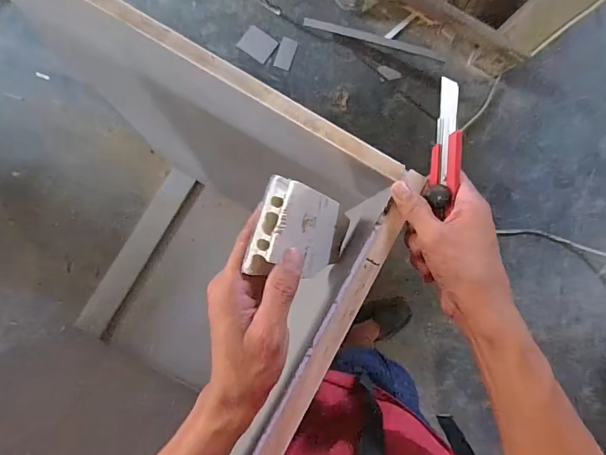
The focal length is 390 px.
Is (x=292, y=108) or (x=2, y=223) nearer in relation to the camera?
(x=292, y=108)

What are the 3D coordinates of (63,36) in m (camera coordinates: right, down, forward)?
(-0.750, -0.599, 1.218)

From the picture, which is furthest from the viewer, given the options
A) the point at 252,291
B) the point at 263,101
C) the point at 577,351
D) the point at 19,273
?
the point at 577,351

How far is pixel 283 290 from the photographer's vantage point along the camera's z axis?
0.901 ft

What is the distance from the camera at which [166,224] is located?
128.2 centimetres

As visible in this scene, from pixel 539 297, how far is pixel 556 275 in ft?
0.323

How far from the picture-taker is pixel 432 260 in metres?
0.312

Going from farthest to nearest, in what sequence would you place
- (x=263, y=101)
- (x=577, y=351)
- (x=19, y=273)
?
(x=577, y=351) > (x=19, y=273) > (x=263, y=101)

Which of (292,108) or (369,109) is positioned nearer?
(292,108)

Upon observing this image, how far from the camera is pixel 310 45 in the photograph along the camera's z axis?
52.83 inches

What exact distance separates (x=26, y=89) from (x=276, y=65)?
0.802m

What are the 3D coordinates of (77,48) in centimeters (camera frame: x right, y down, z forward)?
(-71.6, -56.8, 123.6)

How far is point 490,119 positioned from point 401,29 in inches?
18.27

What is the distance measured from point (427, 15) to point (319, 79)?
0.447 metres

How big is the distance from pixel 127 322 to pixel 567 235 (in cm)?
153.4

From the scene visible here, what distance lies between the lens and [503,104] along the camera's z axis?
1.426 meters

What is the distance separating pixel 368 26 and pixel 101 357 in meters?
1.419

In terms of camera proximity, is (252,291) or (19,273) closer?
(252,291)

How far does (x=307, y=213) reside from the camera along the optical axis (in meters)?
0.311

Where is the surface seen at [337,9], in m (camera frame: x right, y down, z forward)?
(0.123, -0.772, 1.365)

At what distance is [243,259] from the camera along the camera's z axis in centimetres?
28.1

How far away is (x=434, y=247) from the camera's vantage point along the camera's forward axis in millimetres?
311

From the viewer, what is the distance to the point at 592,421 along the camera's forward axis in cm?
138.1
